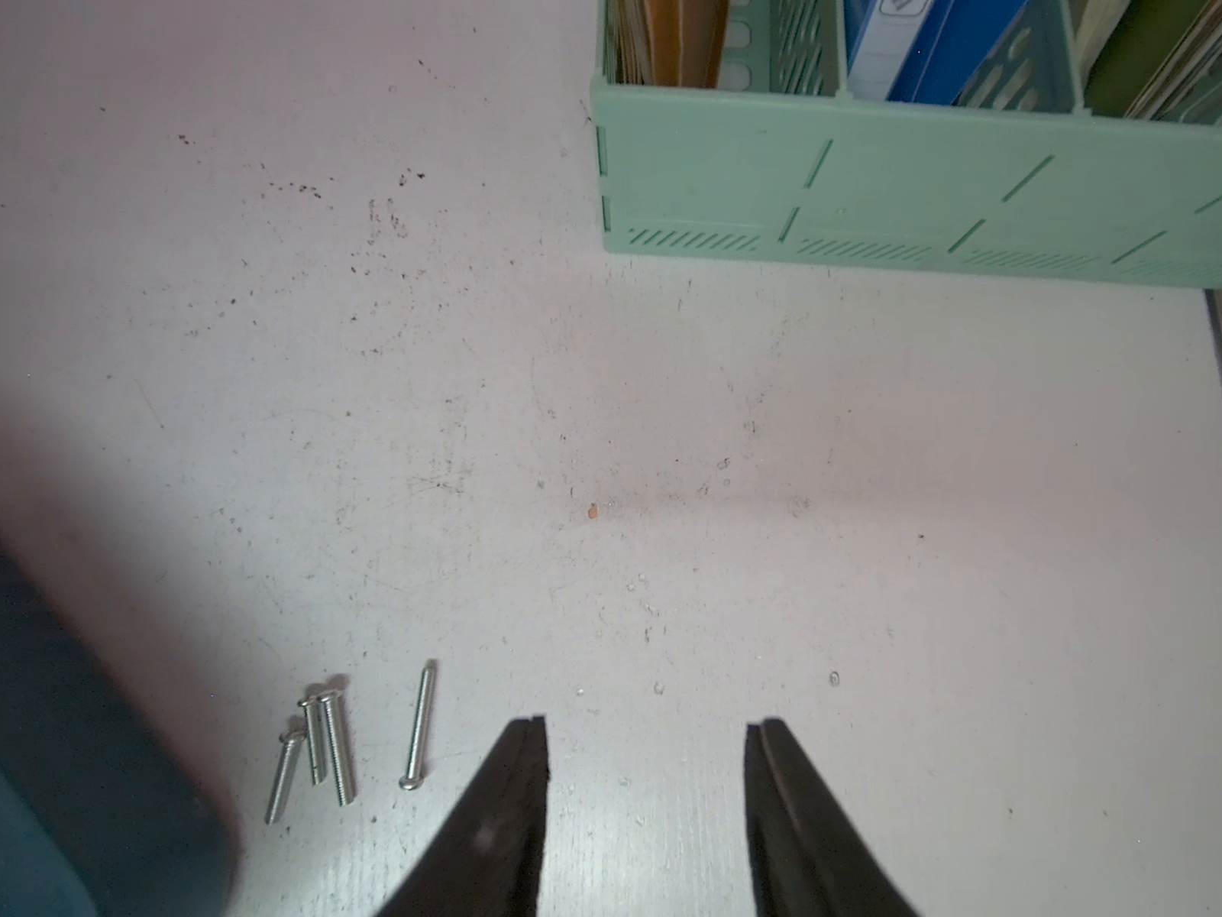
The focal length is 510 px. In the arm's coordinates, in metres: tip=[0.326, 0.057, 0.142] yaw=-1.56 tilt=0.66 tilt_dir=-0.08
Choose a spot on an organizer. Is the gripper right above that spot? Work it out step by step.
Organizer: pixel (765, 170)
Going straight down, the gripper lands at: (641, 642)
Gap right in the picture: about 0.044 m
Gap up in the picture: about 0.171 m
Picture right, in the arm's axes = (cos(yaw), sin(yaw)) = (cos(-1.56), sin(-1.56)) = (0.011, -1.000)
Picture up, in the arm's axes = (-sin(yaw), cos(yaw)) = (1.000, 0.011)
Move = gap right * picture right + gap up * picture up = 0.044 * (0.011, -1.000) + 0.171 * (1.000, 0.011) = (0.171, -0.042) m
Goal = tip + move = (0.326, 0.057) + (0.171, -0.042) = (0.497, 0.015) m
Length of the move = sqrt(0.171^2 + (-0.042)^2) = 0.176 m
Lined up (within 0.02 m)? 0.176 >= 0.02, so no
